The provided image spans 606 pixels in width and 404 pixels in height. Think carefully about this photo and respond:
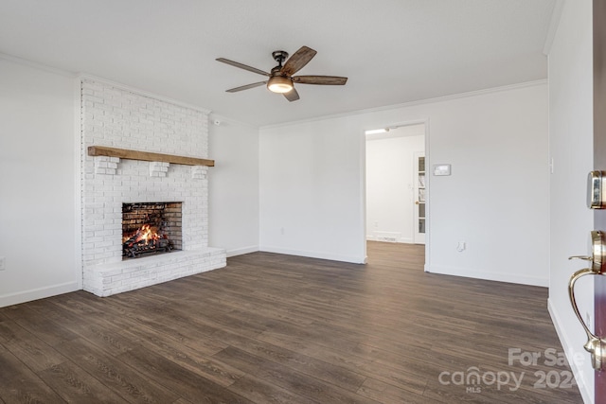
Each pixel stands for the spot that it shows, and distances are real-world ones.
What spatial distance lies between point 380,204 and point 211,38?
6.27 meters

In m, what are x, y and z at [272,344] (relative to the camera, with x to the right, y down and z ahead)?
(-0.24, 1.11, 2.42)

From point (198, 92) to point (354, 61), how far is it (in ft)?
7.34

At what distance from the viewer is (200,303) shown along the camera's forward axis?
3.35 meters

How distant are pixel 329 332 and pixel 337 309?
1.73 feet

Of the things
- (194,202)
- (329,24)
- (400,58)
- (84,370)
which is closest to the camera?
(84,370)

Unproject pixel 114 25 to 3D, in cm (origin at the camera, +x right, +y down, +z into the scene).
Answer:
(-160, -150, 264)

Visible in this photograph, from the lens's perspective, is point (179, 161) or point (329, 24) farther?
point (179, 161)

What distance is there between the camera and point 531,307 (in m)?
3.16

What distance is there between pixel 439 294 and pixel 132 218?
4.23 metres

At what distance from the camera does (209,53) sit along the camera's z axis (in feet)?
10.3

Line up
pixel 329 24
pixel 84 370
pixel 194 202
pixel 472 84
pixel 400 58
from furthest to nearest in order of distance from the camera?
1. pixel 194 202
2. pixel 472 84
3. pixel 400 58
4. pixel 329 24
5. pixel 84 370

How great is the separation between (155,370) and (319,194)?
13.5 ft

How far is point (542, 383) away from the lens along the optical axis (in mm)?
1915

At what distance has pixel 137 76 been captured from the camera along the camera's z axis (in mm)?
3768

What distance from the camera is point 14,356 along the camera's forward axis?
2.25 metres

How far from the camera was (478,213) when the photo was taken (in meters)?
4.31

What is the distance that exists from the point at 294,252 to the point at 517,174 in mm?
3812

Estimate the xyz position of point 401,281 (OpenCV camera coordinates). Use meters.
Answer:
(1.31, 1.06, 4.18)

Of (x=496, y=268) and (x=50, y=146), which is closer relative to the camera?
(x=50, y=146)

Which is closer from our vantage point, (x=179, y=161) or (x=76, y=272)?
(x=76, y=272)

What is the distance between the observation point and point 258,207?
6535mm

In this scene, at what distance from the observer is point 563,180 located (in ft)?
7.54
